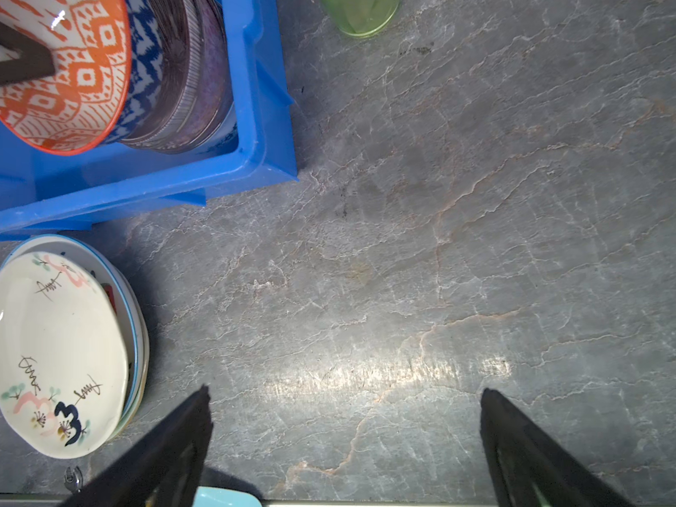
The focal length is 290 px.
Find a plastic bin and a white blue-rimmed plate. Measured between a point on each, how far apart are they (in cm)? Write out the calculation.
Plastic bin: pixel (9, 191), depth ≈ 32.1 cm
White blue-rimmed plate: pixel (54, 354), depth ≈ 30.5 cm
Gap in the image plane ≈ 18.0 cm
Depth gap = 32.1 − 30.5 = 1.6 cm
Distance = √(gap in the image plane² + depth gap²) = √(18.0² + 1.6²) = 18.1 cm
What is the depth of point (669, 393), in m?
0.201
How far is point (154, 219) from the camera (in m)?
0.306
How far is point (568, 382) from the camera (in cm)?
21.6
